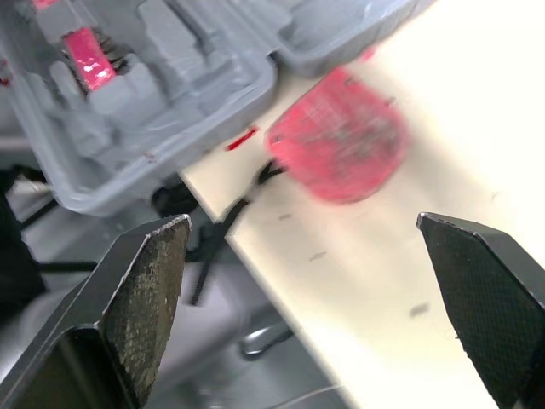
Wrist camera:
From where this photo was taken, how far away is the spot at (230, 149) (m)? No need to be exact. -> 0.18 m
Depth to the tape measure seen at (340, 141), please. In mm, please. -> 155 mm
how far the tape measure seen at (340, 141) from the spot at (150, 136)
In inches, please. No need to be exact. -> 4 in
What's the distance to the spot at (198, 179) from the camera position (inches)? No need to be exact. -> 7 in
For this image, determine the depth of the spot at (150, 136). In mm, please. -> 178 mm
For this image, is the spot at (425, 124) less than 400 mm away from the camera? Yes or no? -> yes
